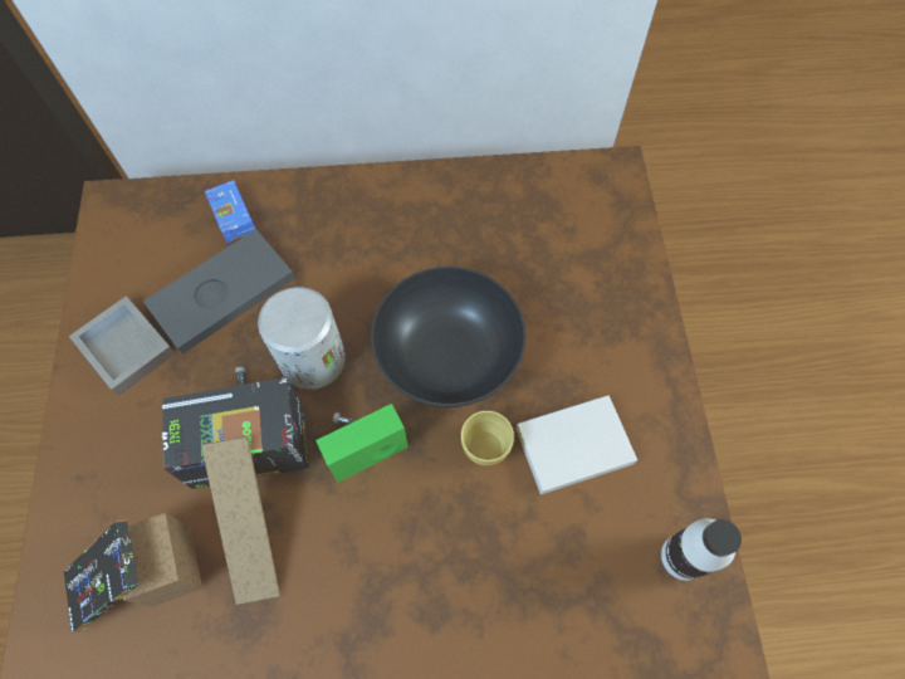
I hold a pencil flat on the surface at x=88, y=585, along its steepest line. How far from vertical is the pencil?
Approximately 44°

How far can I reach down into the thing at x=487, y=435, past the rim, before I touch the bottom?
Approximately 0.042 m

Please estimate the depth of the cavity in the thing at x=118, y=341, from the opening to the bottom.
Approximately 0.013 m

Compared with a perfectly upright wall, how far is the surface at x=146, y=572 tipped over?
Approximately 90°

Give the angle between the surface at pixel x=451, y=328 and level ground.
Approximately 3°

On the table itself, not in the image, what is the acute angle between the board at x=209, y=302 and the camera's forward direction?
Approximately 50°

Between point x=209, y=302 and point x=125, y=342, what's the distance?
Approximately 0.104 m

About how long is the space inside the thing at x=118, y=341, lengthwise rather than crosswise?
Approximately 0.074 m

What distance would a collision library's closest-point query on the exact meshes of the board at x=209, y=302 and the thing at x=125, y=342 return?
Approximately 0.006 m

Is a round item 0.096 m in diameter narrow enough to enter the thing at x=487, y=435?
No

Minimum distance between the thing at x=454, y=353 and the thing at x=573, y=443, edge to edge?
Approximately 0.043 m

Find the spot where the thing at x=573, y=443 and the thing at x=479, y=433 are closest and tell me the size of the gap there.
Approximately 0.014 m

